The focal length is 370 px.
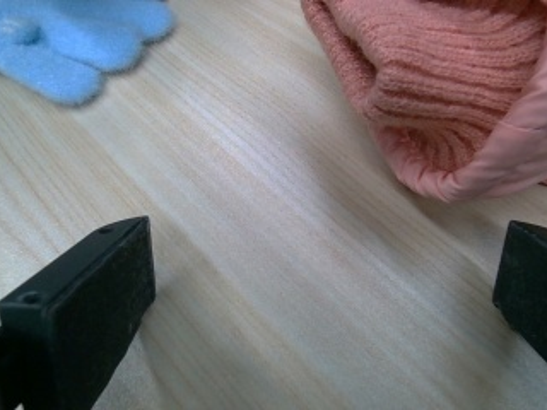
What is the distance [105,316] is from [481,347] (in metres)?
0.09

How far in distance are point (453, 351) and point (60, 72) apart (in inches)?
5.98

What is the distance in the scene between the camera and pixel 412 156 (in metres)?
0.10

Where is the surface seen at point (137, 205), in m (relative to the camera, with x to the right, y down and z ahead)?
(-0.041, 0.000, 0.113)

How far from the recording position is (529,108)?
2.65 inches

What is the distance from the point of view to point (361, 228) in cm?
10.7

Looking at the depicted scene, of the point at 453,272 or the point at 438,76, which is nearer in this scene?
the point at 438,76

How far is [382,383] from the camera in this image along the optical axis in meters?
0.09

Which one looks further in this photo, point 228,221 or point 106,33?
point 106,33

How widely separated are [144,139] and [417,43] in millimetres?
88

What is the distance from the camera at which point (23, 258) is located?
10.6 centimetres

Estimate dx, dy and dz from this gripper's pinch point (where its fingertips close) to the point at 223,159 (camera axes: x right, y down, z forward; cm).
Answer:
(-2.9, -2.1, 0.8)

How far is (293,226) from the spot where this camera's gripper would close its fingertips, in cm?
0.8

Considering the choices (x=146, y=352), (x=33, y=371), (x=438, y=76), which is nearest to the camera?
(x=33, y=371)

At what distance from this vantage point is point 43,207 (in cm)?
11.4

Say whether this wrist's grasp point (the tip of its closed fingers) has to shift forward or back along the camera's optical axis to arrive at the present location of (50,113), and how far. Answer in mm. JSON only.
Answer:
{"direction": "forward", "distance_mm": 19}

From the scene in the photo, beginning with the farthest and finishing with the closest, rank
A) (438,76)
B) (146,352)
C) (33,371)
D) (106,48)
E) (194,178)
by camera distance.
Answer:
(106,48)
(194,178)
(146,352)
(438,76)
(33,371)

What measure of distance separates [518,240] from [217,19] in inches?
5.26

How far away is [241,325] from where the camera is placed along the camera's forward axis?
0.316 ft

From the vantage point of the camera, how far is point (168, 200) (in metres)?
0.11

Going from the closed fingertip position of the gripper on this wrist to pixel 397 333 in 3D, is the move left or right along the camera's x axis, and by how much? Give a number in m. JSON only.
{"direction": "right", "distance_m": 0.019}

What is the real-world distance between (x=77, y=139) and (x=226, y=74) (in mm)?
56

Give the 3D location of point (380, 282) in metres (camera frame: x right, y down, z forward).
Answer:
(0.029, 0.021, 0.100)

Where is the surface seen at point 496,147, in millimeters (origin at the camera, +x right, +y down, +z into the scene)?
(45, -12, 73)

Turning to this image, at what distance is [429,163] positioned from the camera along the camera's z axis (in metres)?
0.09

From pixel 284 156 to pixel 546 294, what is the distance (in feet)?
0.25
